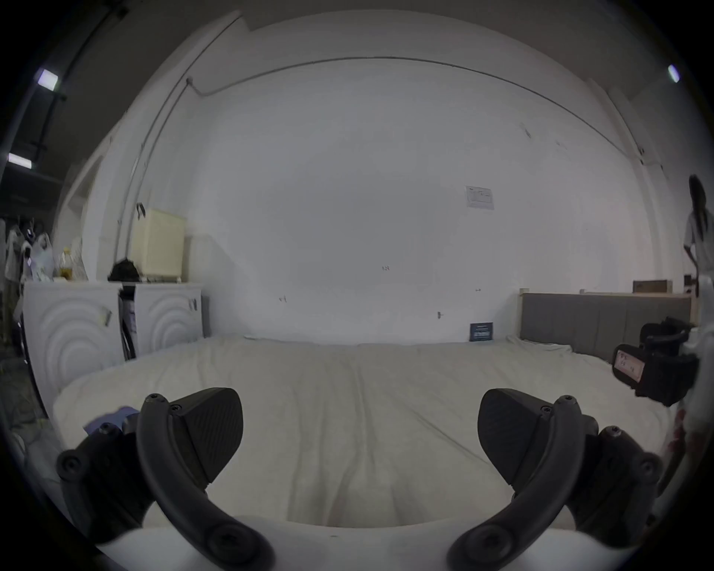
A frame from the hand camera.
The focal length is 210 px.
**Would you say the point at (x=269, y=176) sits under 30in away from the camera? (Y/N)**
N

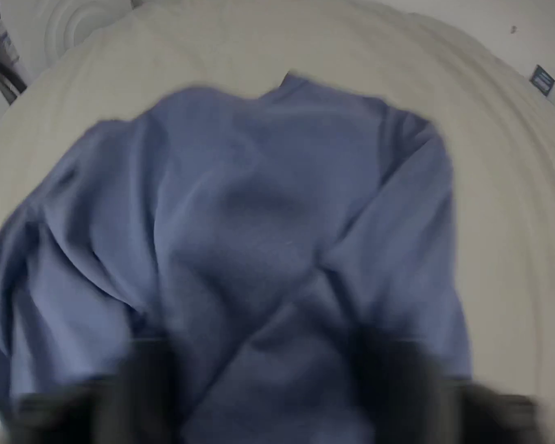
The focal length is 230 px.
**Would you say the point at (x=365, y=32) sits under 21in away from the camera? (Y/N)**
Y

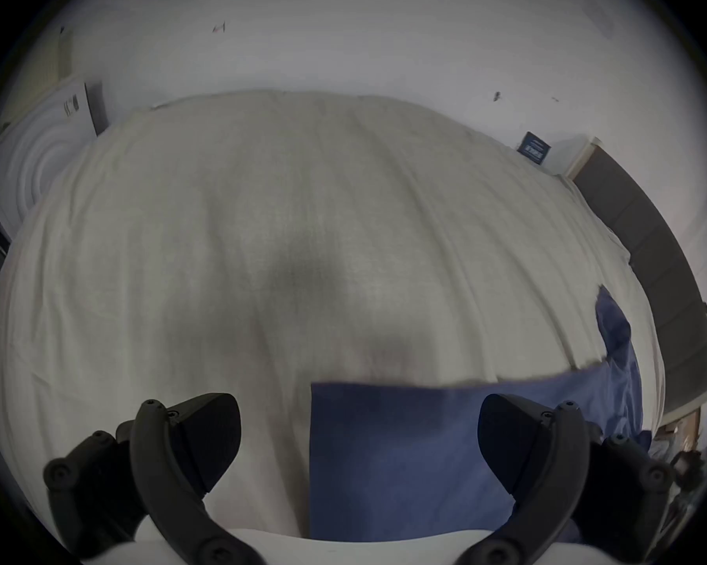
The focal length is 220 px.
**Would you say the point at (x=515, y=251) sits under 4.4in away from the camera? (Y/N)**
N

